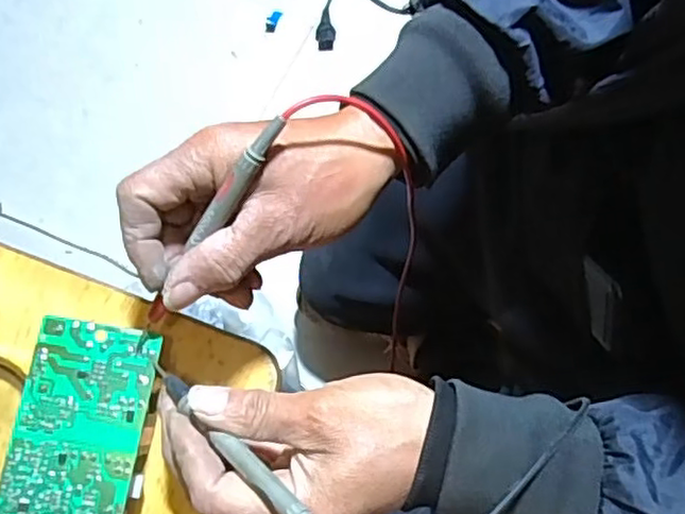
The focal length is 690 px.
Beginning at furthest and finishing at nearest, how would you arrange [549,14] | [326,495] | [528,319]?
1. [528,319]
2. [549,14]
3. [326,495]

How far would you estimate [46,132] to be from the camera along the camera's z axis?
100.5 cm

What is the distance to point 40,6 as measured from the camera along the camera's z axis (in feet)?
3.421

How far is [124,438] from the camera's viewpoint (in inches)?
13.85

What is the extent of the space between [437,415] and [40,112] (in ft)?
2.919

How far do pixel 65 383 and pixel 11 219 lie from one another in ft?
2.266

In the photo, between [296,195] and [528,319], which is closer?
[296,195]

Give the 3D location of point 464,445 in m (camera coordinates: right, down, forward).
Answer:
(0.056, 0.087, 0.314)

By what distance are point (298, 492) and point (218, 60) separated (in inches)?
33.63

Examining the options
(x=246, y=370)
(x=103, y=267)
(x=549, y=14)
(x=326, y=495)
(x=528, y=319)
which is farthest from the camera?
(x=103, y=267)

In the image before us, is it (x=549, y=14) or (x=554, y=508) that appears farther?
(x=549, y=14)

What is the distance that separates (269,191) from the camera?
32.5cm

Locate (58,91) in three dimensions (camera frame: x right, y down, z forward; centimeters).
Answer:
(-41.8, -24.3, 102.3)

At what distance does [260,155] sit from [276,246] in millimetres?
43

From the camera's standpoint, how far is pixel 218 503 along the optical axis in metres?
0.303

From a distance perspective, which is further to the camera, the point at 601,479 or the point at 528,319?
the point at 528,319

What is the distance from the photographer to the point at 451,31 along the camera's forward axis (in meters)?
0.351

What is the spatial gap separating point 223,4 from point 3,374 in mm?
794

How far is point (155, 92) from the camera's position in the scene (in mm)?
1040

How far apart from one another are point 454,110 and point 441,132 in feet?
0.040

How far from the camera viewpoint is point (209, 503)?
0.304 metres

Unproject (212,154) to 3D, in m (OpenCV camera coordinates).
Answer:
(-0.060, -0.048, 0.322)

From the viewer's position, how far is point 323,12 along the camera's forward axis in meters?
1.044
